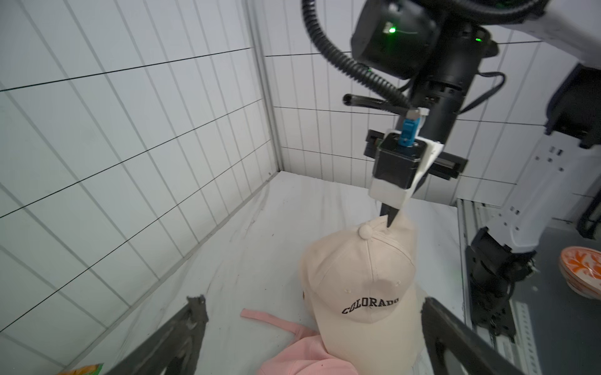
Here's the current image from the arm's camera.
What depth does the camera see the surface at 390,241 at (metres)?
Maybe 0.262 metres.
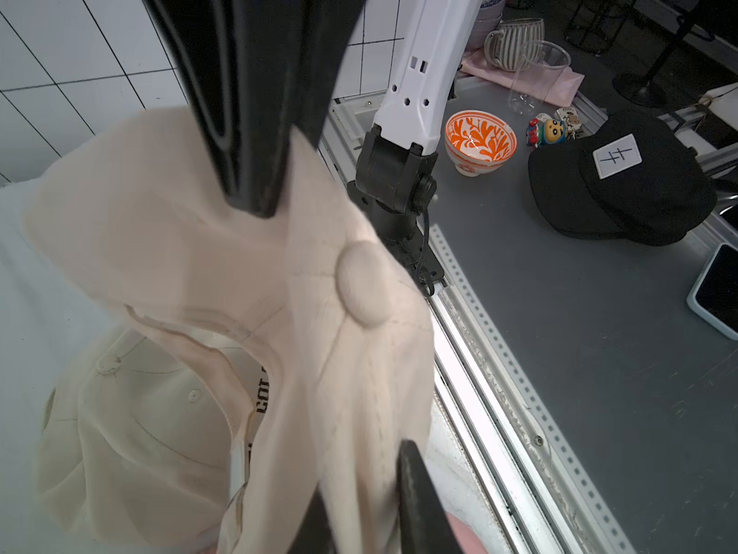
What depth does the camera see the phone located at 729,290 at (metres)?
Maybe 0.413 metres.
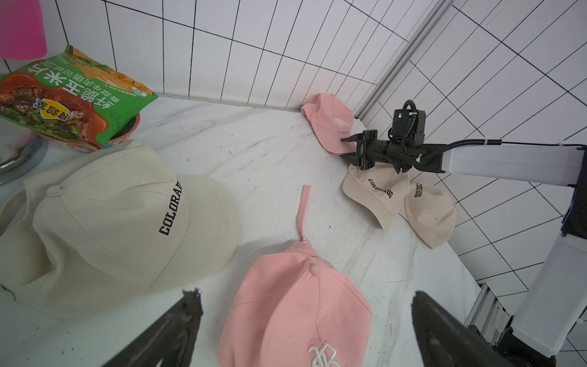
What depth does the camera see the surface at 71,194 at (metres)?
Maybe 0.226 metres.
